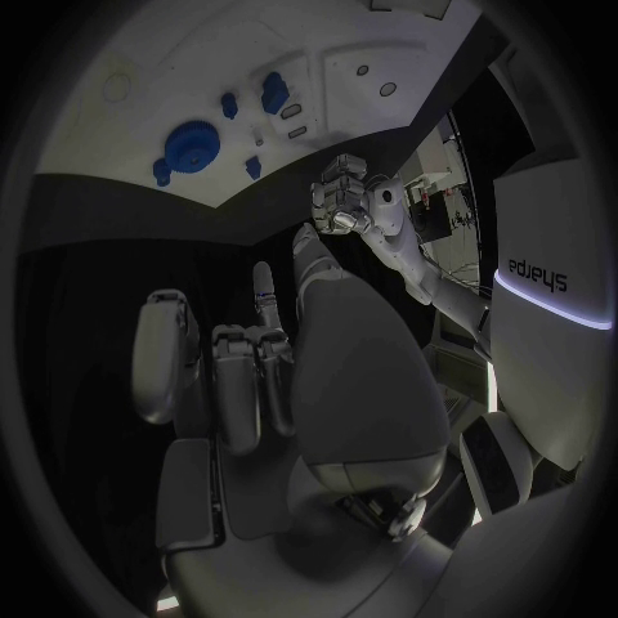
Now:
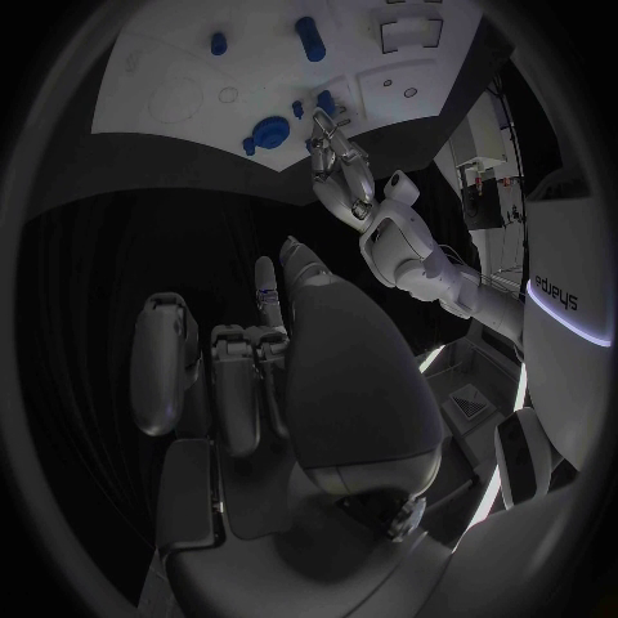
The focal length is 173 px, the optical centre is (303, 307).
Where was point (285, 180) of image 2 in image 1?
[228, 217]
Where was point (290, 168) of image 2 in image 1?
[230, 201]
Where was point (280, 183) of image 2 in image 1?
[221, 221]
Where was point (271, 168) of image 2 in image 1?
[204, 203]
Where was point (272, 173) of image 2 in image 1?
[207, 209]
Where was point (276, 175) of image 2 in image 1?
[213, 212]
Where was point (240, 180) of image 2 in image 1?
[165, 223]
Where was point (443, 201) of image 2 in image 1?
hidden
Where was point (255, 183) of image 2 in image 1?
[187, 225]
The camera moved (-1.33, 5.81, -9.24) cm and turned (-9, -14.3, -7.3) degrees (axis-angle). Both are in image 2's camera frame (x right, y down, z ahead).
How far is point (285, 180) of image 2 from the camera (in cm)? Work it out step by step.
Match in image 1: (228, 217)
Lens distortion: too large to triangulate
Estimated depth ≈ 46.6 cm
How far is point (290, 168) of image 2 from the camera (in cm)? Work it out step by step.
Match in image 1: (230, 201)
Lens distortion: too large to triangulate
Estimated depth ≈ 39.0 cm
